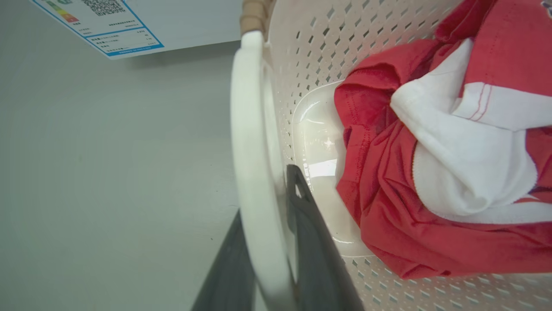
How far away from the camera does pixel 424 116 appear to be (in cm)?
13.9

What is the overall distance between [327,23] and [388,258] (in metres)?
0.19

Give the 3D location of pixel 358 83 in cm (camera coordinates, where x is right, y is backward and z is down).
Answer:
(7.8, -19.8, -7.7)

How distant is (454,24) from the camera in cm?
16.2

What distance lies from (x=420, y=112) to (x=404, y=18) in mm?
85

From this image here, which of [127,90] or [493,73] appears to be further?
[127,90]

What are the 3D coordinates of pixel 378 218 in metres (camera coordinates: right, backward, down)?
(0.083, -0.170, 0.044)

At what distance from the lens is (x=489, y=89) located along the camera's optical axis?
124 millimetres

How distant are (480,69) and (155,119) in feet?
0.95

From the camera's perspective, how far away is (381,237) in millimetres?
169

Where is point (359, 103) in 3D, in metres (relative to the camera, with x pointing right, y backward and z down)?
(0.080, -0.202, -0.059)

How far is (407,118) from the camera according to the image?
147 mm

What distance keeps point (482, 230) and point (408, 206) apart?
0.05 meters

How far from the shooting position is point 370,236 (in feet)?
0.57

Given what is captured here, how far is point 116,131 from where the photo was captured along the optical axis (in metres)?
0.24

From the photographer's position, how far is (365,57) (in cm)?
19.5

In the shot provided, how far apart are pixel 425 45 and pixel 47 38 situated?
0.43 metres

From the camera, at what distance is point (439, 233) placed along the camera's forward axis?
0.473ft

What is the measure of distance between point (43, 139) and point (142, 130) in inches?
4.88
